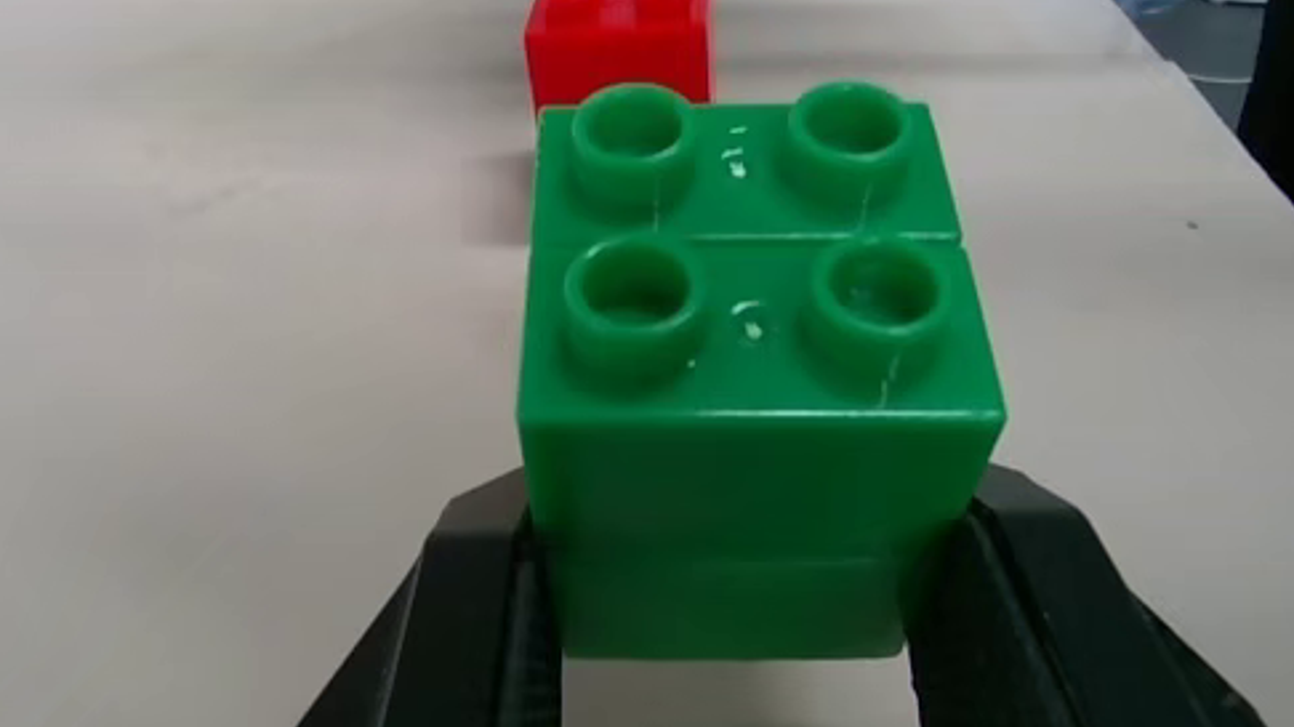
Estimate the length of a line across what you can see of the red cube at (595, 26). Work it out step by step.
Physical size ≈ 3.2 cm
Edges: (524, 30), (708, 20)
Apparent size = √((708 − 524)² + (30 − 20)²) = 184 px
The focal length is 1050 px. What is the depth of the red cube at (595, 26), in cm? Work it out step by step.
Depth = focal length × physical size / apparent size = 1050 × 3.2 / 184 = 18.3 cm
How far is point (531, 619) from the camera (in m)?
0.075
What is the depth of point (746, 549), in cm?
8.3
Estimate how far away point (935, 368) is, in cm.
7.4
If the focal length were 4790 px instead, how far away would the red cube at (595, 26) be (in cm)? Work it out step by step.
Depth = focal length × physical size / apparent size = 4790 × 3.2 / 184 = 83.3 cm
